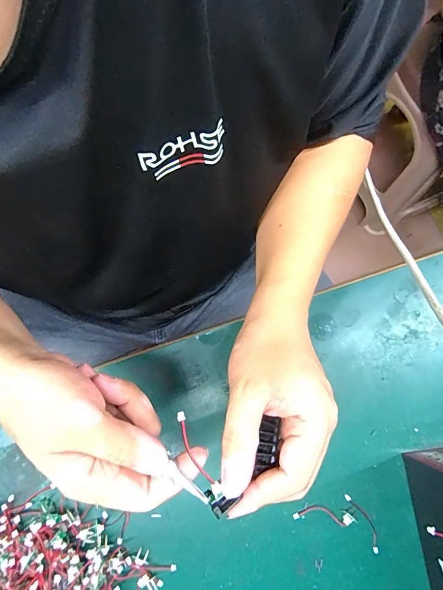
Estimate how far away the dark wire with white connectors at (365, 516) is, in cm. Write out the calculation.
Edge pixels: (346, 494), (378, 554)
Real size ≈ 6.4 cm
Size in pixels = sqrt((378 - 346)^2 + (554 - 494)^2) = 68 px
Focal length ≈ 370 px
Depth = focal length * real size / size in pixels = 370 * 6.4 / 68 = 34.8 cm
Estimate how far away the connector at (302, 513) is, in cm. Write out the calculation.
Edge pixels: (294, 512), (356, 521)
Real size ≈ 5.9 cm
Size in pixels = sqrt((356 - 294)^2 + (521 - 512)^2) = 63 px
Depth = focal length * real size / size in pixels = 370 * 5.9 / 63 = 34.7 cm
